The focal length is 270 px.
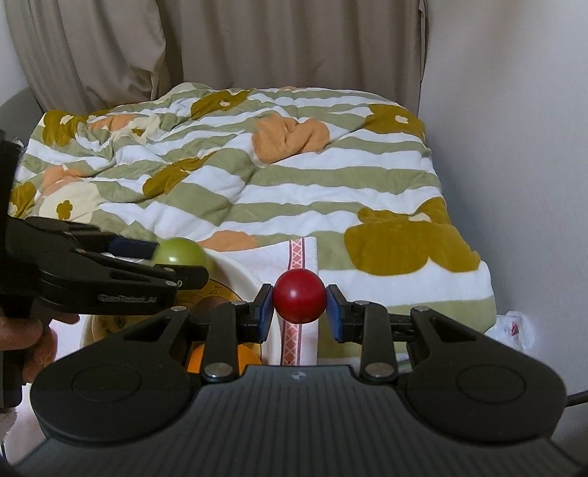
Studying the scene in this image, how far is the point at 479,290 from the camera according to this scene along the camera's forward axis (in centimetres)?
33.2

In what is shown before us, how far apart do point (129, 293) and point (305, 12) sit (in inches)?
47.08

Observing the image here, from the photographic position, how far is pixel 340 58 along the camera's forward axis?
3.449 feet

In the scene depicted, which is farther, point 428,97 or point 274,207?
point 428,97

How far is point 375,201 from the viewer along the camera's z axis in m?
0.59

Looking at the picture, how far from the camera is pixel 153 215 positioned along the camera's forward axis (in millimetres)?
540

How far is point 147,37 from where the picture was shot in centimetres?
83.7

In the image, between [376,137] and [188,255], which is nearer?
[188,255]

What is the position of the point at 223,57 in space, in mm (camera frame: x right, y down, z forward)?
(-346, -789, 1080)

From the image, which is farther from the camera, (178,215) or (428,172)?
(428,172)

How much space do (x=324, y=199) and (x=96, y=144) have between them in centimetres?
87.2

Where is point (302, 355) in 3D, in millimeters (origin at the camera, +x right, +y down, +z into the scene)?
(4, 108, 211)

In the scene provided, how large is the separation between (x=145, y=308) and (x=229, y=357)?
94 millimetres

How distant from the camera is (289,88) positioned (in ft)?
3.42

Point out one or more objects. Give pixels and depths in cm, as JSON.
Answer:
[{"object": "rumpled quilt", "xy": [257, 176], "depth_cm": 68.3}, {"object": "green apple", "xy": [180, 251], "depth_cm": 20.7}, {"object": "white cloth", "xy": [298, 257], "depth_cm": 29.6}, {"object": "cream plate", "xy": [242, 273], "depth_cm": 24.1}, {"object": "red ball-shaped fruit", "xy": [299, 300], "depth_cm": 12.9}]

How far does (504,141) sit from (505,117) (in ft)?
0.20

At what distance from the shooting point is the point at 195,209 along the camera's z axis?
0.56 meters

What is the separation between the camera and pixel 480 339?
61mm
